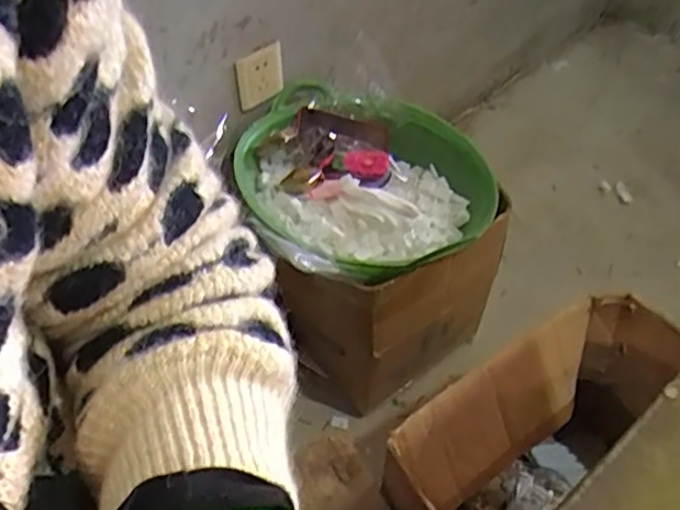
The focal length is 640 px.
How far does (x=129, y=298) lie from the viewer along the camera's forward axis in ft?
0.901

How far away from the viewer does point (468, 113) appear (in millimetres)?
1614

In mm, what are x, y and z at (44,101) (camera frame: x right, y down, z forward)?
(-88, -45, 189)

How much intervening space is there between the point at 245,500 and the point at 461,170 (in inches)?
34.55

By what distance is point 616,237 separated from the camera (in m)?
1.343

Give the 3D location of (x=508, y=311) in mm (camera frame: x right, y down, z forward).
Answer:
(326, 110, 1252)

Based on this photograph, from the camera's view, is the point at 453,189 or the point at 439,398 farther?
the point at 453,189

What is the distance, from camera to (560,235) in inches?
54.90

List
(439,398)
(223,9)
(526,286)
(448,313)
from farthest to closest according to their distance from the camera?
1. (526,286)
2. (448,313)
3. (223,9)
4. (439,398)

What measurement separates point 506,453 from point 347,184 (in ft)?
1.413

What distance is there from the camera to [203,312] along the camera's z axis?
0.271 metres

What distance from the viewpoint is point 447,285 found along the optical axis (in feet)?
3.121

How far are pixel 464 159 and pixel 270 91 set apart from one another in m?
0.327

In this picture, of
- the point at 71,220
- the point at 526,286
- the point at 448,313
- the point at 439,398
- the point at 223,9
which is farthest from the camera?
the point at 526,286

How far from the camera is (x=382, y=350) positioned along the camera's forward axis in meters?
0.950

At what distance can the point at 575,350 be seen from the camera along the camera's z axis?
0.837 meters

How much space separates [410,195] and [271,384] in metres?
0.777

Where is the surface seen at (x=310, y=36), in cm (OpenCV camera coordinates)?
(-4.8, -35.5, 104.7)

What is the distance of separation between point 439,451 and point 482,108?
106.2cm

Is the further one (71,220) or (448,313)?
(448,313)

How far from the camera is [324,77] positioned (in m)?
1.109

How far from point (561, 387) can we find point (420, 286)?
22.5 cm

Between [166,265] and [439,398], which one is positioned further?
[439,398]
